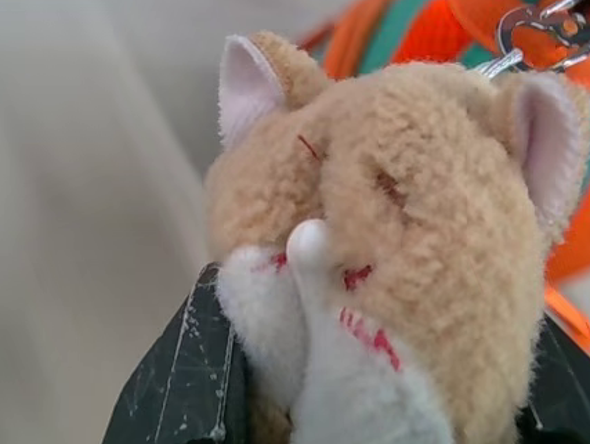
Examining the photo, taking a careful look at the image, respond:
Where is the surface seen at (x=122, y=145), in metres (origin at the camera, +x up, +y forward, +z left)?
(0.029, 0.209, 0.066)

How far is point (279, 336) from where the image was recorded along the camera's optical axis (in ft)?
0.218

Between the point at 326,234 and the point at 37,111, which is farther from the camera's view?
the point at 37,111

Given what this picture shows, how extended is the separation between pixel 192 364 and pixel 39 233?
117 millimetres

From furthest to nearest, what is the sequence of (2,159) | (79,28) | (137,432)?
(79,28)
(2,159)
(137,432)

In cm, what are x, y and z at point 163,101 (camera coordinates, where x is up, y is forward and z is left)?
(5.3, 24.1, 5.8)

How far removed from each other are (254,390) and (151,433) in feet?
0.046

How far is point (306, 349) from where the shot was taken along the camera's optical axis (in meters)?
0.066

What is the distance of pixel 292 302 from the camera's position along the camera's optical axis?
2.64 inches

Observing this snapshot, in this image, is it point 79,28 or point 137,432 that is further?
point 79,28

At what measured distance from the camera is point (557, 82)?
69 mm

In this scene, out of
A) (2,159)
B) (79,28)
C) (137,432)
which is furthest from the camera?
(79,28)

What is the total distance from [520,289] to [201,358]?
0.038 metres

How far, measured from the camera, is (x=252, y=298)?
6.9 cm

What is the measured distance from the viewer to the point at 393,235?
62 millimetres

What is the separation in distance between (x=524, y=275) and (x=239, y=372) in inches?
1.39

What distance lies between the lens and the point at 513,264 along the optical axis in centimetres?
6.2

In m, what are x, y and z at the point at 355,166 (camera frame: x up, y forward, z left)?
(0.007, 0.068, -0.008)

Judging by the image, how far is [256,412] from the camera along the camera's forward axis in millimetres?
67

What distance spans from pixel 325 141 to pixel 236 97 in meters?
0.034

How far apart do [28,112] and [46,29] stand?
5.1 centimetres

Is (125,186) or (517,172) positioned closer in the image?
(517,172)

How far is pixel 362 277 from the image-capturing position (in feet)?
0.205
